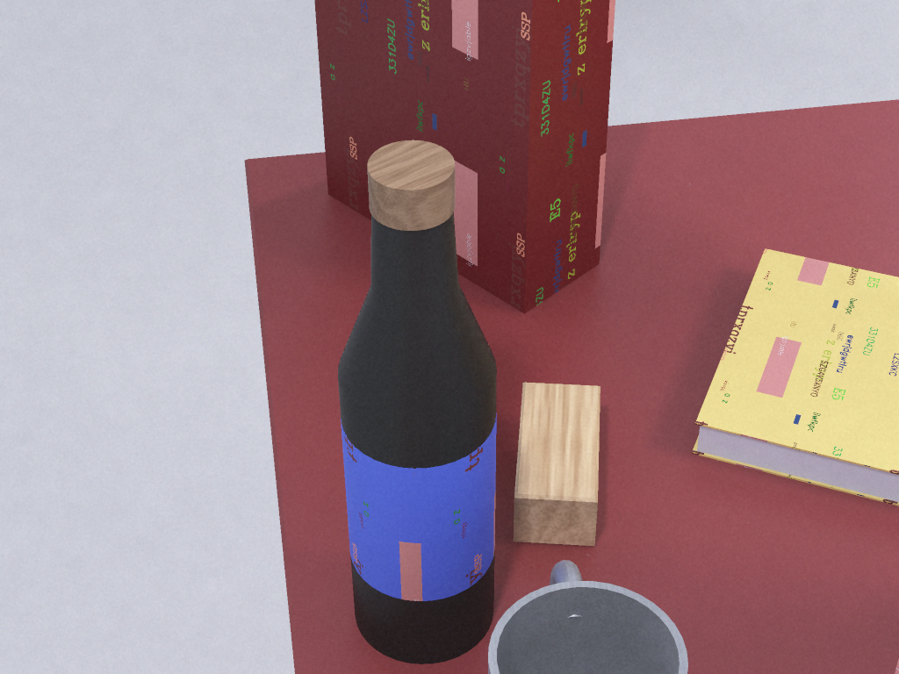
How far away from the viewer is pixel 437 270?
1.905 ft

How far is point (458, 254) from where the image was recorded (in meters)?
0.884

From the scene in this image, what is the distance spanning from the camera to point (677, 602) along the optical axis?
71.8 cm

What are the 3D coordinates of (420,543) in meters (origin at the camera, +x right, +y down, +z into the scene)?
(-0.011, 0.080, 0.646)

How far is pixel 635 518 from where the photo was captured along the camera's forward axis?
75.6 centimetres

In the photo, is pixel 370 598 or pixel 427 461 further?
pixel 370 598

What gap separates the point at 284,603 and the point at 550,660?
3.778 feet

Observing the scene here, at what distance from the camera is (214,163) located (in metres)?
2.359

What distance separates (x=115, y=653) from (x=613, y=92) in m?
1.208

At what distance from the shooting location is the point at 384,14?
0.831 m

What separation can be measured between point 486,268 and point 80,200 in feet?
5.006

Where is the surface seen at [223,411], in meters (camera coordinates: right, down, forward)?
(-0.267, 0.088, 1.966)

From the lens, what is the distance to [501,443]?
794 millimetres

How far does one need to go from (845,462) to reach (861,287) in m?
0.128

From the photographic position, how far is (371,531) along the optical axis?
65.1 cm

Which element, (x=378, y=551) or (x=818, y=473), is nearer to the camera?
(x=378, y=551)

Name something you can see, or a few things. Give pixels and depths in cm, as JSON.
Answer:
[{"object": "block", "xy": [557, 464], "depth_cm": 73.9}]

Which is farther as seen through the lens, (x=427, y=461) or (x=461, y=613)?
(x=461, y=613)
